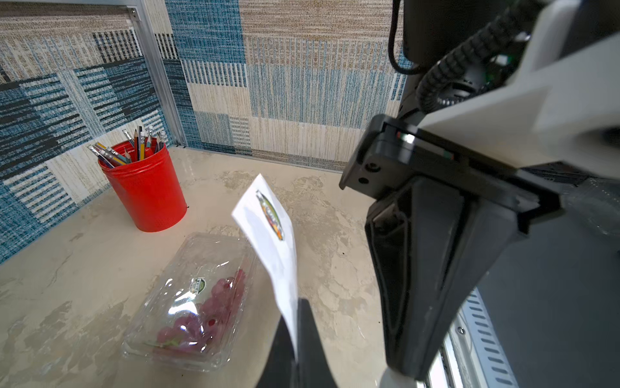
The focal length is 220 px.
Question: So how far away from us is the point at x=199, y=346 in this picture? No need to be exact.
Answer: The point at x=199, y=346 sits about 11in away.

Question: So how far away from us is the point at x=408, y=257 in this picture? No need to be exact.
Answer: The point at x=408, y=257 sits about 4in away.

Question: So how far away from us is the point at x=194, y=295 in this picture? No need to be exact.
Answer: The point at x=194, y=295 sits about 14in away.

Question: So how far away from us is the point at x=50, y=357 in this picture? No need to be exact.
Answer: The point at x=50, y=357 sits about 11in away.

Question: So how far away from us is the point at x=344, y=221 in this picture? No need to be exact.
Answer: The point at x=344, y=221 sits about 19in away.

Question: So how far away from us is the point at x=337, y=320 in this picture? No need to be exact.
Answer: The point at x=337, y=320 sits about 13in away.

